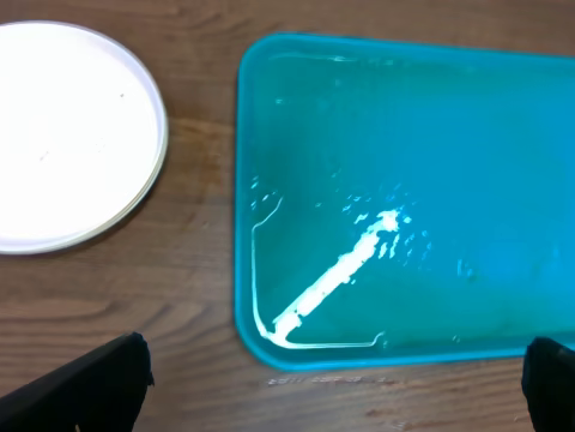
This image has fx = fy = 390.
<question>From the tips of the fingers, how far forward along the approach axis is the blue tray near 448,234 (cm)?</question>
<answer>~24.2 cm</answer>
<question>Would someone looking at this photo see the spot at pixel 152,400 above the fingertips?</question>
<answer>no</answer>
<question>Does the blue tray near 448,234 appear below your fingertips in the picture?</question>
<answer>no</answer>
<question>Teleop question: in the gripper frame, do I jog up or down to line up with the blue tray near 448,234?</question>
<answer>down</answer>
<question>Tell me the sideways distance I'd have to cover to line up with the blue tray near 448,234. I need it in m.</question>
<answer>0.102 m right</answer>
